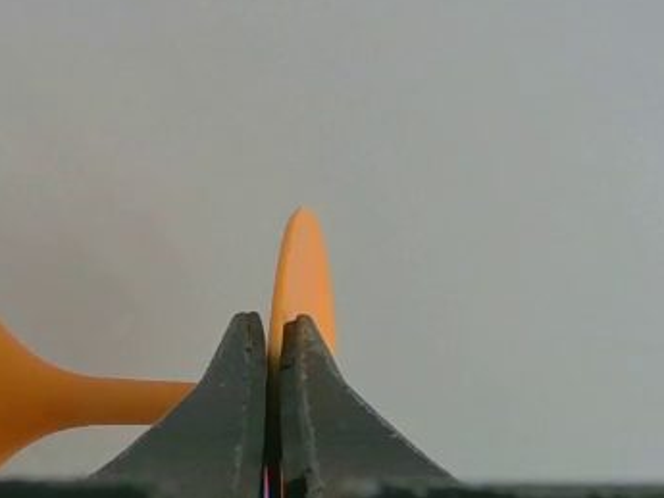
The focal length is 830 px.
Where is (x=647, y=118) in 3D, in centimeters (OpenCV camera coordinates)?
(10.4, -4.4, 28.1)

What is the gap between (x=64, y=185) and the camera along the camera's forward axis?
289mm

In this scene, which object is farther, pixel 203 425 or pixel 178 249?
pixel 178 249

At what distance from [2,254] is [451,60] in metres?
0.17

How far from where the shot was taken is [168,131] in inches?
11.21

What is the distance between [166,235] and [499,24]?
13.4cm

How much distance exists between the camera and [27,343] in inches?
11.85

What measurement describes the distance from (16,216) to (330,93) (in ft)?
0.39

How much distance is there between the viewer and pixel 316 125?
0.28 metres

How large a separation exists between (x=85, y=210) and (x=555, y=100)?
166 millimetres

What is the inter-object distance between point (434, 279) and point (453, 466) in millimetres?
70

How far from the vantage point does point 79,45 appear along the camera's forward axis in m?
0.28

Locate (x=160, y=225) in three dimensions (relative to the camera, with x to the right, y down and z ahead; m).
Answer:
(-0.061, -0.008, 0.291)

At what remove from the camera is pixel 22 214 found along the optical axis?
292 millimetres

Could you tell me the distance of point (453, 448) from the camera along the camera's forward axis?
0.30 meters

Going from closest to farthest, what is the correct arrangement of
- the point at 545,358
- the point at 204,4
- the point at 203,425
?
1. the point at 203,425
2. the point at 204,4
3. the point at 545,358

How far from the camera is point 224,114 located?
283mm

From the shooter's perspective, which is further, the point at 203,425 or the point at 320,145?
the point at 320,145

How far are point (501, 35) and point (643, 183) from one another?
0.07 m

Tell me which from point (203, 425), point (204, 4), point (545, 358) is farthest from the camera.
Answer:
point (545, 358)

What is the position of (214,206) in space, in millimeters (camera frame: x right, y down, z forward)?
(-41, -15, 290)

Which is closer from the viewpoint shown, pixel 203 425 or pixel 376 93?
pixel 203 425

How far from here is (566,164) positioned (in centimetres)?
28.5
